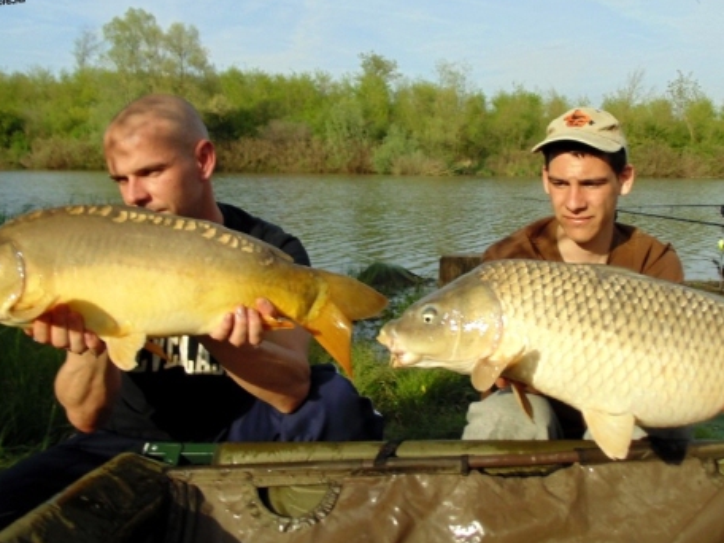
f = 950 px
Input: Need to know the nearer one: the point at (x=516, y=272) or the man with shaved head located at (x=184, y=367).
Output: It's the point at (x=516, y=272).
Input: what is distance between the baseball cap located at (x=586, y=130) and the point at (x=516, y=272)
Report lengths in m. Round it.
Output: Around 0.49 m.
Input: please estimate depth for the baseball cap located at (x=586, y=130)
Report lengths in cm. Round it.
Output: Maybe 177 cm.
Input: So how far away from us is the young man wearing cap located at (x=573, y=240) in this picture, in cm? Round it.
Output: Roughly 180 cm from the viewpoint.
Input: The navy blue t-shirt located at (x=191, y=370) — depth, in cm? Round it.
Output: About 168 cm from the camera.
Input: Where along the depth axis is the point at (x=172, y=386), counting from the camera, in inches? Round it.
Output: 67 in or so.
